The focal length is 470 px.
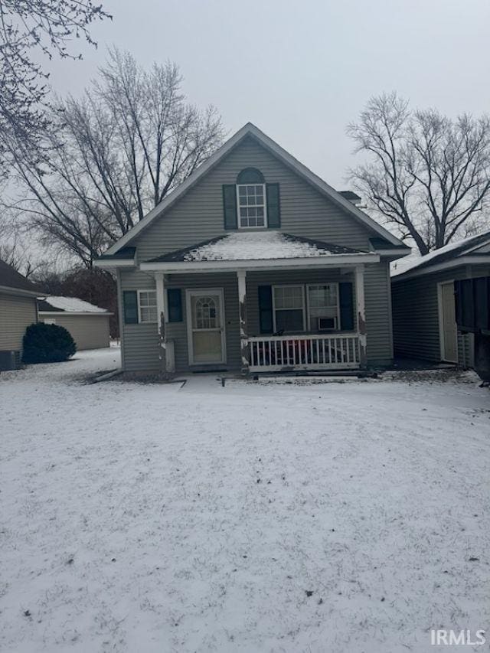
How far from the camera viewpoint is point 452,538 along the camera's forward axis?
11.5 feet

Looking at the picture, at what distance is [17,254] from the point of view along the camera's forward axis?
147 feet

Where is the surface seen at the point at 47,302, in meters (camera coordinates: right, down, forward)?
(-11.69, -1.40, 27.56)

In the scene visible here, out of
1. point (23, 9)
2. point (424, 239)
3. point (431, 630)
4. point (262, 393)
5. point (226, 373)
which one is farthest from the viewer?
point (424, 239)

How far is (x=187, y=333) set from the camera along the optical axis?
512 inches

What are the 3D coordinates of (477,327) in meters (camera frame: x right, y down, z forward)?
(4.13, 0.01, 8.29)

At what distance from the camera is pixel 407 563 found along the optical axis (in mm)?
3201

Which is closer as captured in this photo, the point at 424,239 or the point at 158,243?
the point at 158,243

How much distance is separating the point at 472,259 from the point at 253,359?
5.58 m

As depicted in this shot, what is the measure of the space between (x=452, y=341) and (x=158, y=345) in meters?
7.92

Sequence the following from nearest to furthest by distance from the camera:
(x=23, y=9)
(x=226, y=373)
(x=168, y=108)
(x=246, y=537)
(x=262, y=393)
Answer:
(x=246, y=537) → (x=23, y=9) → (x=262, y=393) → (x=226, y=373) → (x=168, y=108)

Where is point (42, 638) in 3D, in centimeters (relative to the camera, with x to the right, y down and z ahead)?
(-114, 175, 262)

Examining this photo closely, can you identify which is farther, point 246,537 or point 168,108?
point 168,108

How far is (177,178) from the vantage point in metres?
29.8

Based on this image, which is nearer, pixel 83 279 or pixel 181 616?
pixel 181 616

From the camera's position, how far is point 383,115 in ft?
121

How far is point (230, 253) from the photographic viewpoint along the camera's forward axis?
11.3 m

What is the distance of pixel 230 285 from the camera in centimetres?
1295

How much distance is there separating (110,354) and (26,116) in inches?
727

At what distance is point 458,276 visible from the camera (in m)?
11.7

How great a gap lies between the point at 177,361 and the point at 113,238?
19388mm

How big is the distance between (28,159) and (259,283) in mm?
7649

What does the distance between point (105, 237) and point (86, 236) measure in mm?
1306
